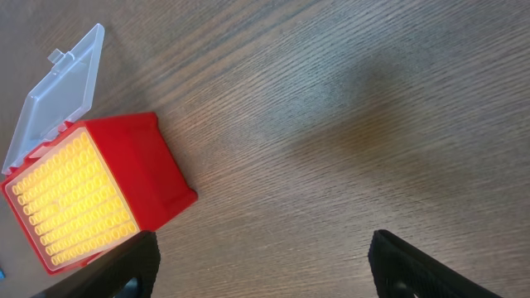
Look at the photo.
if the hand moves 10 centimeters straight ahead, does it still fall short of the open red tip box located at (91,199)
no
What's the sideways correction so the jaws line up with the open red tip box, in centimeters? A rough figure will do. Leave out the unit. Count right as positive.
-12
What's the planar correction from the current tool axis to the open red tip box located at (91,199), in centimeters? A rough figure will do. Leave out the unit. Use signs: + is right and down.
[-12, 4]
